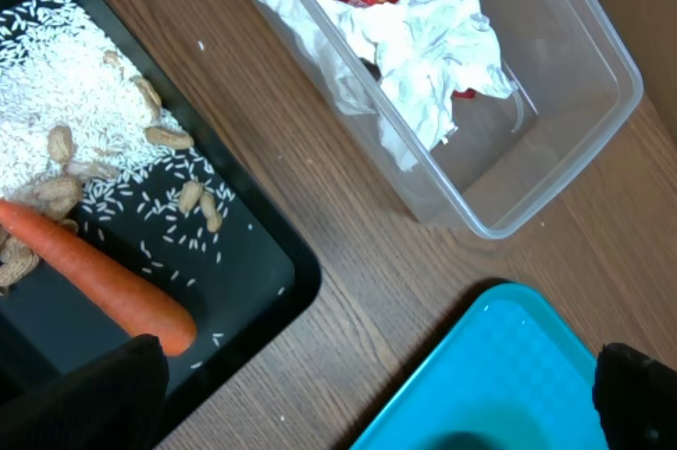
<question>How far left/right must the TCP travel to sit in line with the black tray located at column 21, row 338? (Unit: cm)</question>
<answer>left 21.4 centimeters</answer>
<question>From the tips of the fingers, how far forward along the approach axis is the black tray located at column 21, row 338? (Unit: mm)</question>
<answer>about 131 millimeters</answer>
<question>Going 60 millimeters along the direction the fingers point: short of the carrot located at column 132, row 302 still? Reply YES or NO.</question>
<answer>YES</answer>
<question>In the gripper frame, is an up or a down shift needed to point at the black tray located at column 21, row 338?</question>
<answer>down</answer>
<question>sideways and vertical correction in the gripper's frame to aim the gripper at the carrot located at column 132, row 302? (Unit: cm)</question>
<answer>left 14.6 centimeters and down 9.7 centimeters</answer>
